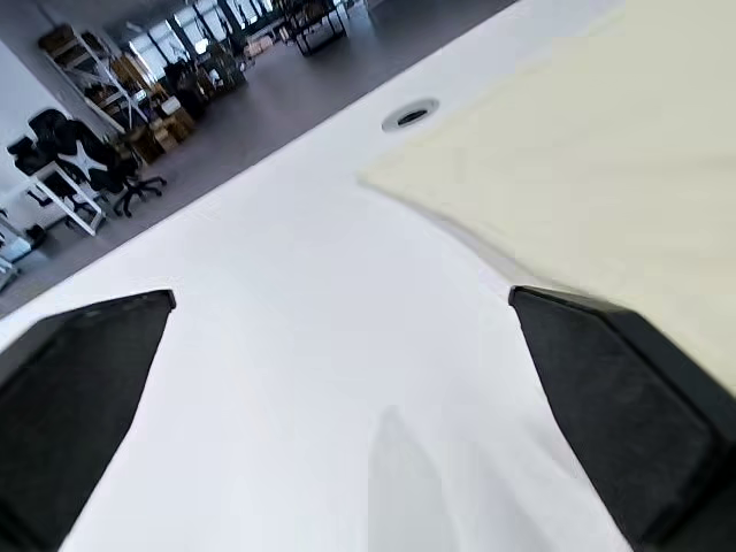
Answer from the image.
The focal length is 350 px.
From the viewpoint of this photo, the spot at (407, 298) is 218 mm away.
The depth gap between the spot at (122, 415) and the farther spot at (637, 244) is 92 mm.
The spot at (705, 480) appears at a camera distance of 43 mm.
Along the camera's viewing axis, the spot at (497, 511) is 117 mm out.
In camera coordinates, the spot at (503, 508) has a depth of 117 mm.
